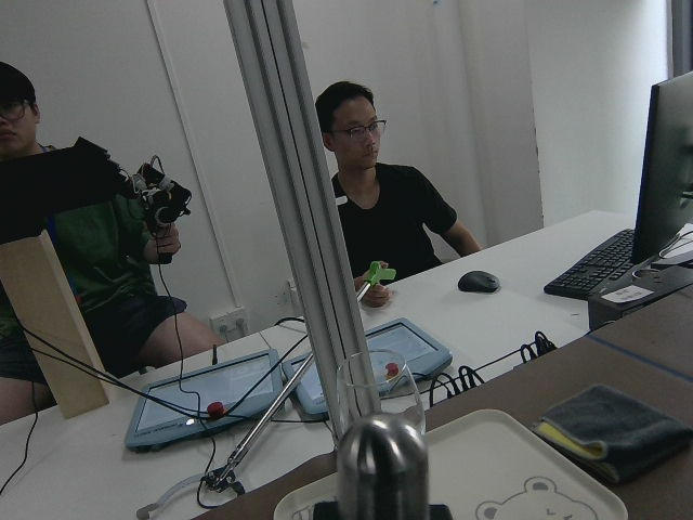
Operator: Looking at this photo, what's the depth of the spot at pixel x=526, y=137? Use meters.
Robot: I'd estimate 2.289 m.
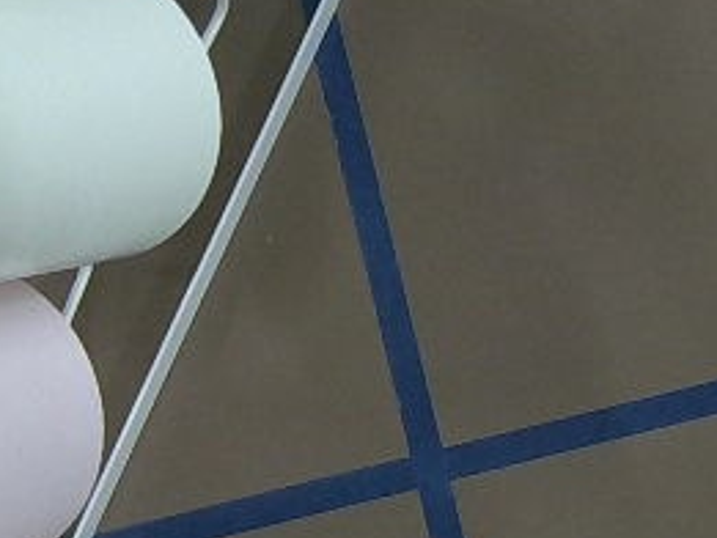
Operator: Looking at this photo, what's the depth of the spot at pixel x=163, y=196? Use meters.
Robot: I'd estimate 0.301 m.
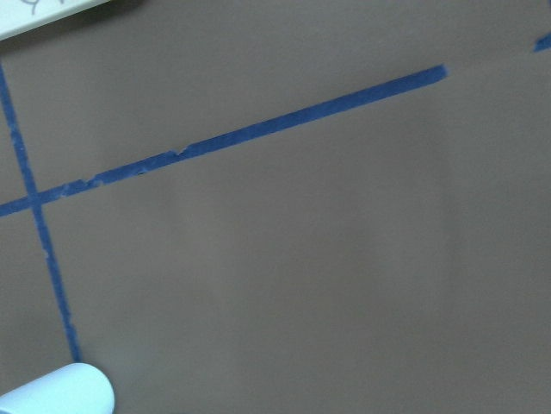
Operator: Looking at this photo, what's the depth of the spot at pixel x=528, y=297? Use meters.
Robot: I'd estimate 0.261 m.
